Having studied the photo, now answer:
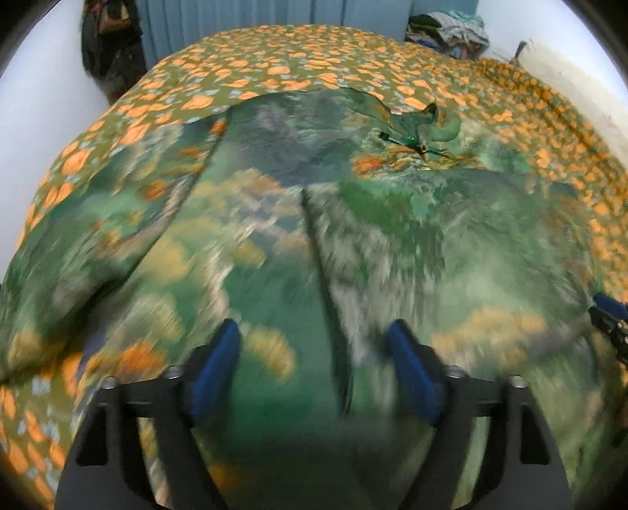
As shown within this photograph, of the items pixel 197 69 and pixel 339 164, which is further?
pixel 197 69

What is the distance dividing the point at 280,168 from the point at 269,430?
0.161 meters

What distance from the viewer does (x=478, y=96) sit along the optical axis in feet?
1.581

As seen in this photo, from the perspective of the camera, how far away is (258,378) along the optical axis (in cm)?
9.8

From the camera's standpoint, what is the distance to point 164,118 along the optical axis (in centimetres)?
25.0

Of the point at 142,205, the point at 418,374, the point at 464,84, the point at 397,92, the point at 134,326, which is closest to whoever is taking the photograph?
the point at 418,374

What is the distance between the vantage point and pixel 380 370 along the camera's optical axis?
0.328 ft

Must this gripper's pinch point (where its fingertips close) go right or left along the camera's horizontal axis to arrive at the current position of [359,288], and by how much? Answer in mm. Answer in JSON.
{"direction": "right", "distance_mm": 25}

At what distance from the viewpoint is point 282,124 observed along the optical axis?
18.5 cm

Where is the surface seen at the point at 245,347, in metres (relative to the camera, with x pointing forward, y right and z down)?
(0.105, -0.031, 0.041)

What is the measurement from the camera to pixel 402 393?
0.092 m

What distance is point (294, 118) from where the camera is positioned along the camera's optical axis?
0.627ft

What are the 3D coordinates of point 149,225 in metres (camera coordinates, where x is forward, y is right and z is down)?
(0.126, -0.102, -0.021)

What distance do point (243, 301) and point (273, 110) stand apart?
17.4 centimetres

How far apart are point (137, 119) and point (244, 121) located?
26.0 centimetres

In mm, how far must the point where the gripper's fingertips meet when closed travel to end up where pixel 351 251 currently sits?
45

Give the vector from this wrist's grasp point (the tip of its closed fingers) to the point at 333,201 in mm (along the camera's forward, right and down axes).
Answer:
(19, 14, -71)

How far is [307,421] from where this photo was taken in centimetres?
8.8

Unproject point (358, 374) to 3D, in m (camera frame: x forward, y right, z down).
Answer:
(0.099, 0.021, 0.052)

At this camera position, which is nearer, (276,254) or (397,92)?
(276,254)

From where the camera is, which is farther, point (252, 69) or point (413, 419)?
point (252, 69)

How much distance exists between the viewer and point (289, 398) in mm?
93

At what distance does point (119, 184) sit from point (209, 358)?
173 mm

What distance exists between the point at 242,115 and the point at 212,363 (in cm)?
19.9

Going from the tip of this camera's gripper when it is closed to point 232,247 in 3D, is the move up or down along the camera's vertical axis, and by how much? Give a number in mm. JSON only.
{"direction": "up", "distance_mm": 41}

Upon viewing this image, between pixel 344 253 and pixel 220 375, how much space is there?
0.088 meters

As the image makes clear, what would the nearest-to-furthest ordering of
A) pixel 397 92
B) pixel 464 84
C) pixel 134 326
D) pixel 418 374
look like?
pixel 418 374 < pixel 134 326 < pixel 397 92 < pixel 464 84
